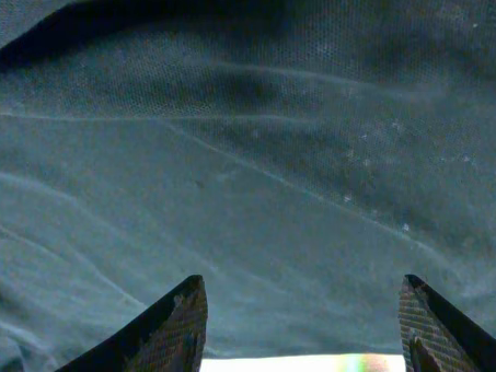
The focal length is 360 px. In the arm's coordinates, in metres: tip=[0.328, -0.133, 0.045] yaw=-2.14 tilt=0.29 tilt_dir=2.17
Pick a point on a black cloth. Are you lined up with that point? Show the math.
Black cloth: pixel (303, 138)
Where the gripper would land: (320, 169)
Offset right in the picture ≈ -0.007 m
Offset up in the picture ≈ 0.015 m
Picture right, in the arm's axes = (cos(yaw), sin(yaw)) = (cos(-2.14), sin(-2.14)) = (-0.539, -0.842)
Picture up, in the arm's axes = (-sin(yaw), cos(yaw)) = (0.842, -0.539)
Move = offset right · picture right + offset up · picture up = -0.007 · (-0.539, -0.842) + 0.015 · (0.842, -0.539) = (0.016, -0.002) m
Target = tip + move = (0.328, -0.133) + (0.016, -0.002) = (0.344, -0.135) m
Length of the move = √(0.016² + (-0.002)²) = 0.016 m
Lined up (within 0.02 m)? 0.016 < 0.02, so yes
